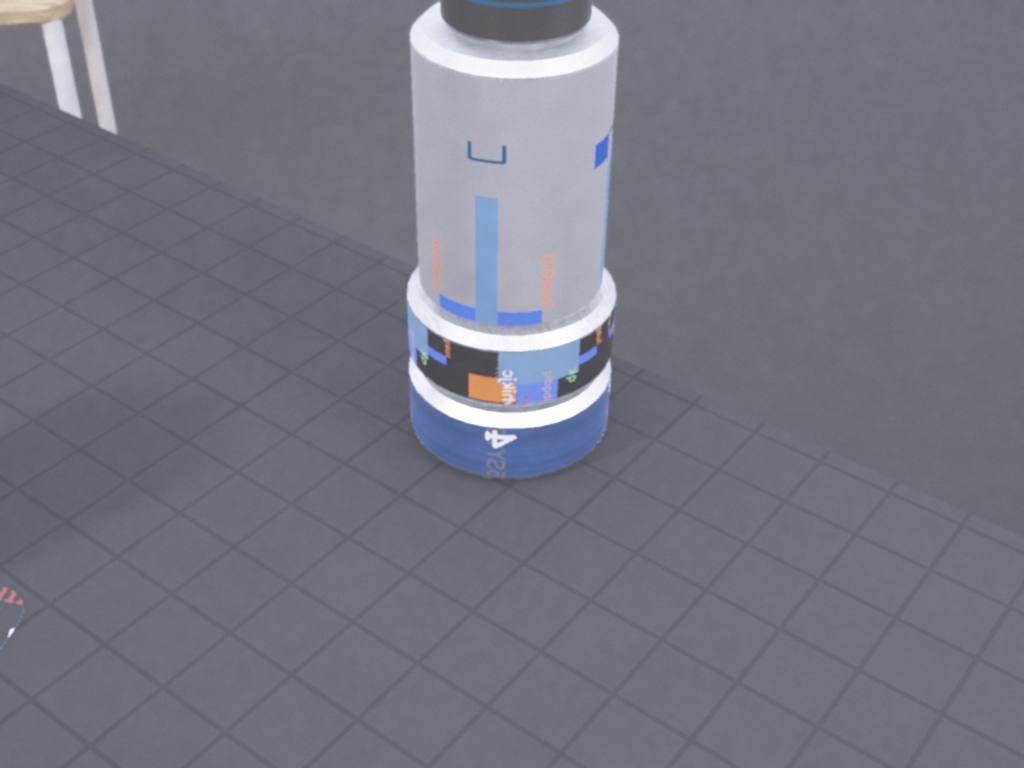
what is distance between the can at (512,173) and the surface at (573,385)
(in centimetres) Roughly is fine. 10
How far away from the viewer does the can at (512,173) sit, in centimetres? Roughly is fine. 46
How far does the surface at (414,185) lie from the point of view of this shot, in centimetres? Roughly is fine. 240
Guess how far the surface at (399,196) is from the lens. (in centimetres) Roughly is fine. 237
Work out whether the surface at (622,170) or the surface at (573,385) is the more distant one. surface at (622,170)
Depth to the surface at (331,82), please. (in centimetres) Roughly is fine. 274
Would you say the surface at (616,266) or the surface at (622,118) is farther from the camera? surface at (622,118)
